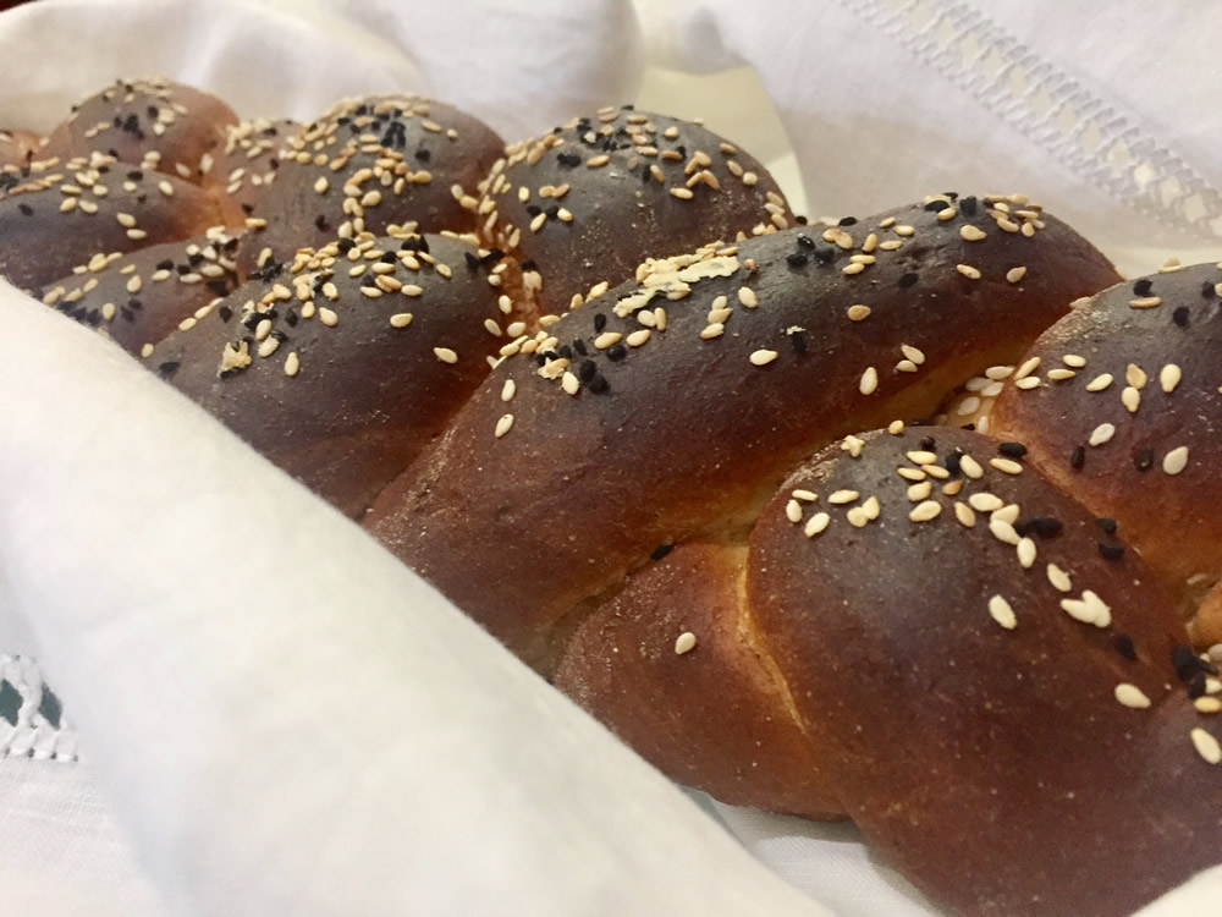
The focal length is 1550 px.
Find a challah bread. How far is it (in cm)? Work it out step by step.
Location: (710, 399)
Edges: (398, 552), (1064, 228)
Span in the image = √((1064 - 398)² + (552 - 228)²) = 741 px
Physical span ≈ 9.5 cm
Distance = focal length · physical span / span in the image = 1550 · 9.5 / 741 = 19.9 cm
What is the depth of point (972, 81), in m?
0.252
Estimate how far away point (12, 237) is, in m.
0.255
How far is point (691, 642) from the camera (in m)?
0.189
